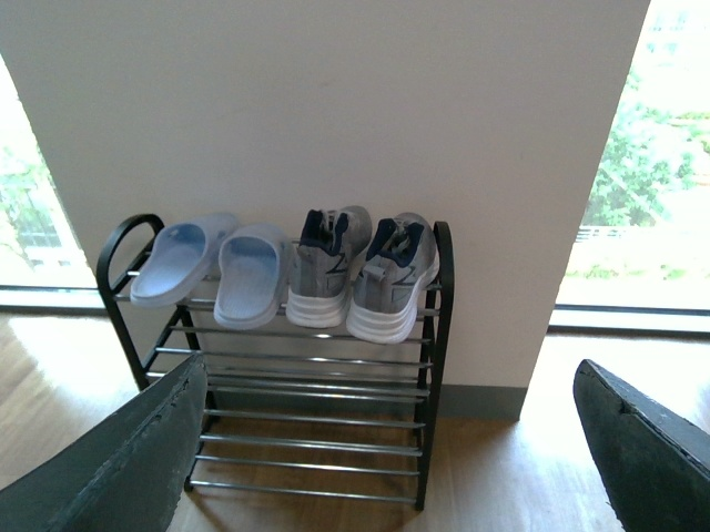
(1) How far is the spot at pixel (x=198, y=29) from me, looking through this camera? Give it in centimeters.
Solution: Roughly 51.1 cm from the viewpoint.
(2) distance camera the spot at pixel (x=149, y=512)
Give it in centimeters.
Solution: Maybe 7.7 cm.
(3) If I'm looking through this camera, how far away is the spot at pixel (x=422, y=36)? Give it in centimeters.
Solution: It's roughly 49.8 cm from the lens.
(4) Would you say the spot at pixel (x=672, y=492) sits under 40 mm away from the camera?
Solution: no
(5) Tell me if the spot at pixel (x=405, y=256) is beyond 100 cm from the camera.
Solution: no
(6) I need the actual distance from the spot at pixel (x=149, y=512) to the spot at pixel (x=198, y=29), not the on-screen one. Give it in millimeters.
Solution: Just about 563 mm.
